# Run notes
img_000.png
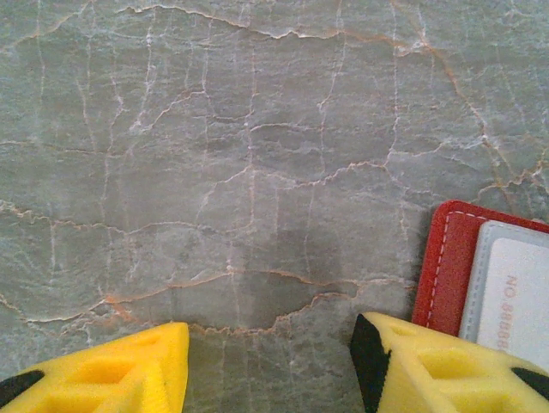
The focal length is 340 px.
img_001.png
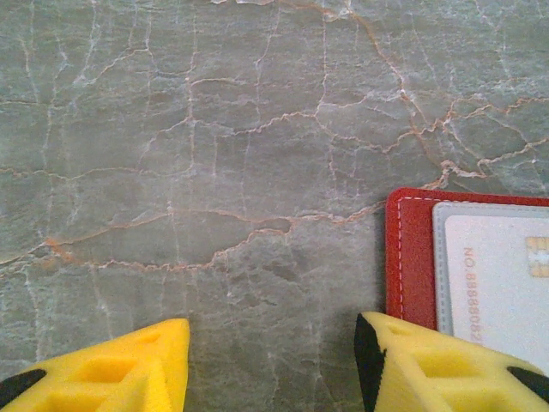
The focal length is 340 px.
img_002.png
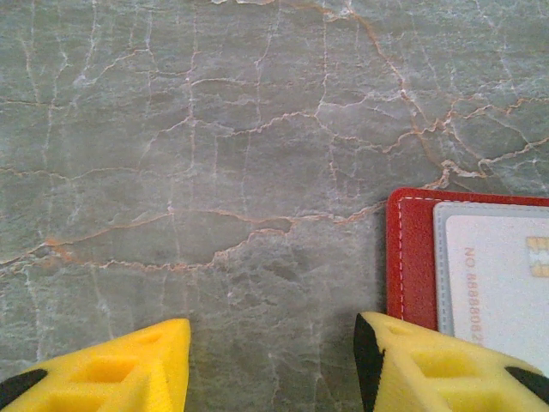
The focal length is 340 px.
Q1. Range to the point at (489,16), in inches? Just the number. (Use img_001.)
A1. 4.8

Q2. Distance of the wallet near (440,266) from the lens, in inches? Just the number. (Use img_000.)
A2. 3.7

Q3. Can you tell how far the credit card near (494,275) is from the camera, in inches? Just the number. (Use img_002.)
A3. 3.7

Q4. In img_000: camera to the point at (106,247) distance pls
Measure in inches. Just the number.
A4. 4.0

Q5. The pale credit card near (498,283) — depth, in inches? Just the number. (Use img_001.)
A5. 3.7

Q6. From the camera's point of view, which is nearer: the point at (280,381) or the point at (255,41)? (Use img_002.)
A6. point at (280,381)

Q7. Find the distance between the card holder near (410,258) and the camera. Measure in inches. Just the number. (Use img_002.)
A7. 3.8

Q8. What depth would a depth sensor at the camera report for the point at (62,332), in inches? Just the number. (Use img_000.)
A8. 3.9

